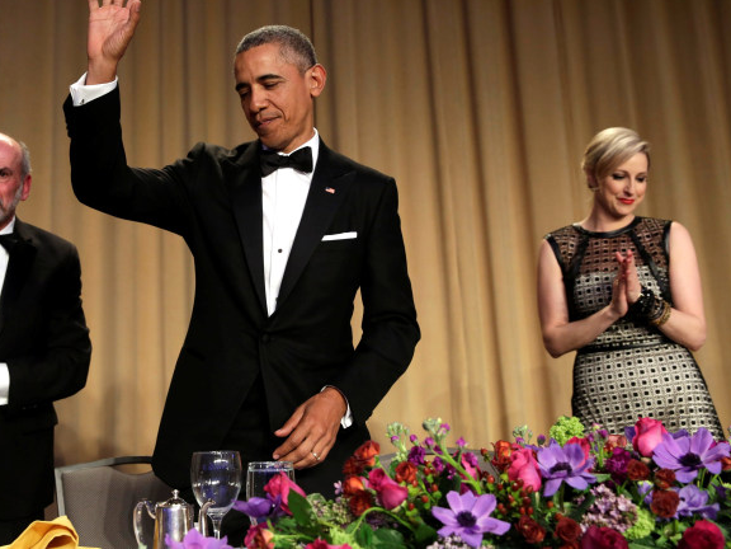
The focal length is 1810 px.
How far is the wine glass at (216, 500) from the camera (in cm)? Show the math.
Edge pixels: (217, 450), (217, 538)
Real size ≈ 13.2 cm
Apparent size = 538 - 450 = 88 px
Depth = focal length × real size / apparent size = 1810 × 13.2 / 88 = 271.5 cm
